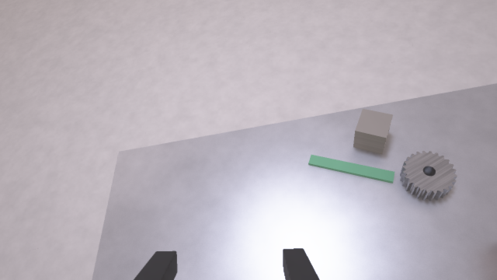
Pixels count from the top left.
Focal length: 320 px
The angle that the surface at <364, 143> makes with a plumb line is 0°.
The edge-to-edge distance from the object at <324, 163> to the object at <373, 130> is 2.2 cm.
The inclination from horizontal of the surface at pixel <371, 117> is 0°.
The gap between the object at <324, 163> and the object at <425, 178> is 0.6 cm.
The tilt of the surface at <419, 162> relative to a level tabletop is 0°.
